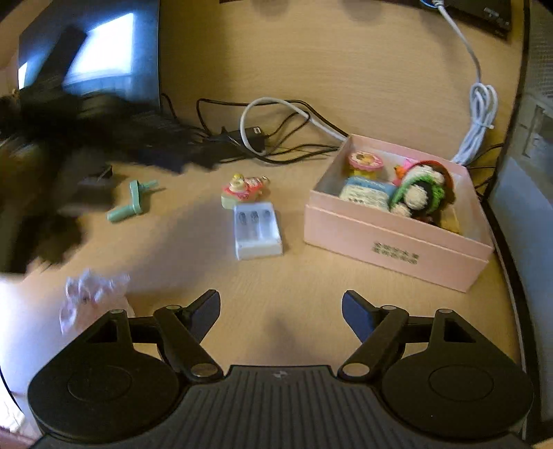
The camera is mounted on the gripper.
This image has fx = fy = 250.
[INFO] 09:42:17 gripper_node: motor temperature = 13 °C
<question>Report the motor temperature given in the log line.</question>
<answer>13 °C</answer>
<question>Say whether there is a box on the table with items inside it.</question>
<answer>Yes, there is a box on the table with several items in it.</answer>
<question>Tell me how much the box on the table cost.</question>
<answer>Can't tell from the photo.</answer>
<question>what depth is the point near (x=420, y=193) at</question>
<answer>That's 24.4 centimetres.</answer>
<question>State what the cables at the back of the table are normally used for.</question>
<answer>Carrying power or data.</answer>
